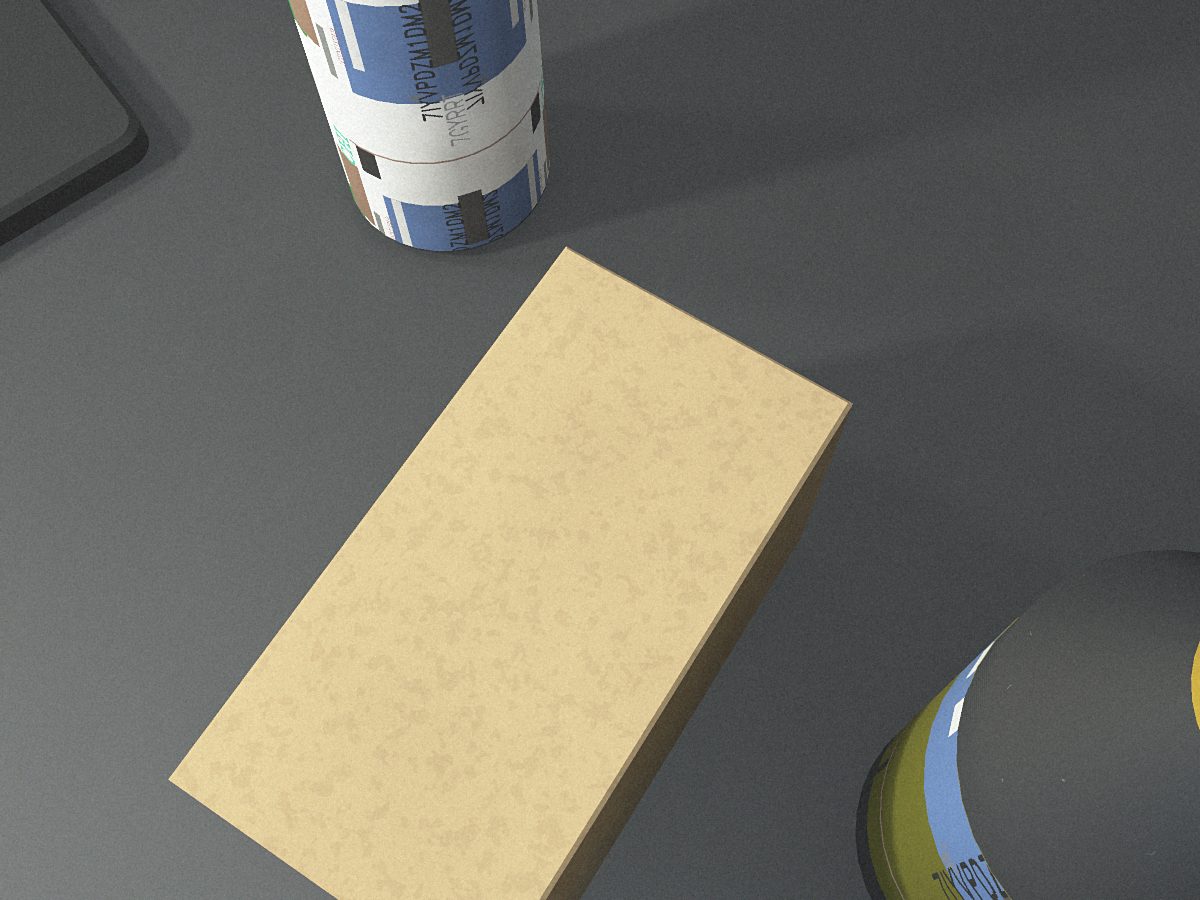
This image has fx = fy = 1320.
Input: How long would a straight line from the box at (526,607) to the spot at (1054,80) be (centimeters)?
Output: 23.2 centimetres.
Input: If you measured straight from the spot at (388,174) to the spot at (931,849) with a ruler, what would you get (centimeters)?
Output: 19.0 centimetres.
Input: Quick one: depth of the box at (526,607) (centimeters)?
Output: 22.5 centimetres.
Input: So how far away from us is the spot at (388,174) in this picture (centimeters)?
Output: 31.0 centimetres.
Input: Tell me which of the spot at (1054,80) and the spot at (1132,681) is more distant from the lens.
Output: The spot at (1054,80).
